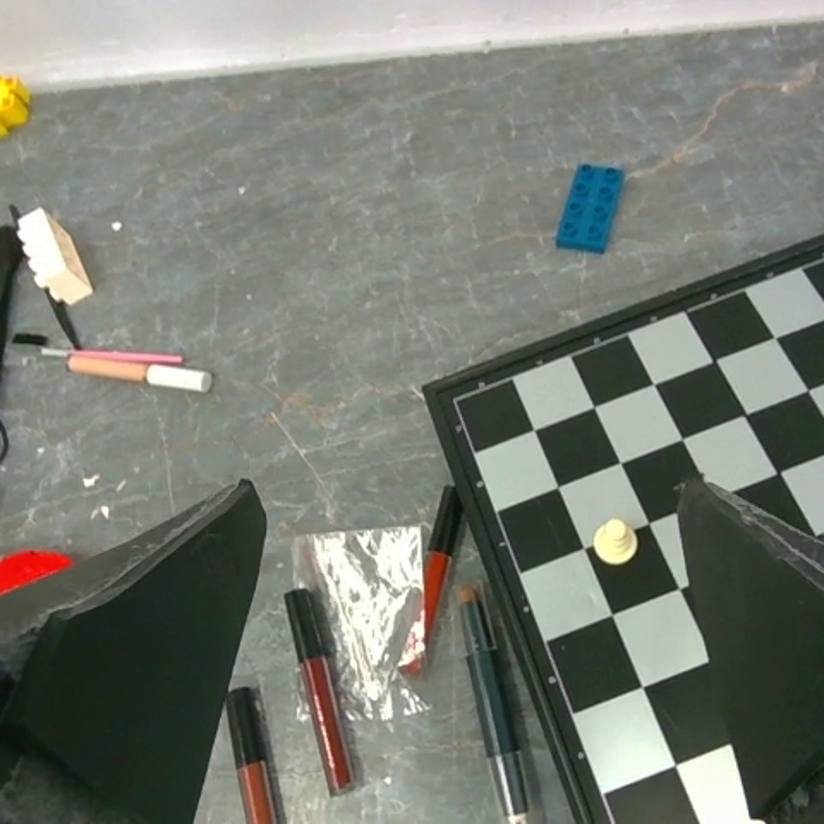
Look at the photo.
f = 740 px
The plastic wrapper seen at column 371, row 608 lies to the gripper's left.
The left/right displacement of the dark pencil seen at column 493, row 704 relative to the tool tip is 1 cm right.
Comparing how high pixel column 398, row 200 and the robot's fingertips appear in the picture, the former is higher.
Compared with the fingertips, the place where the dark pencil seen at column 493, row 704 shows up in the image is lower.
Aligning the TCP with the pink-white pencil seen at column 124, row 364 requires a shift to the left.
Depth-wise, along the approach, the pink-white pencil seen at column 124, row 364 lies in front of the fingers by 25 cm.
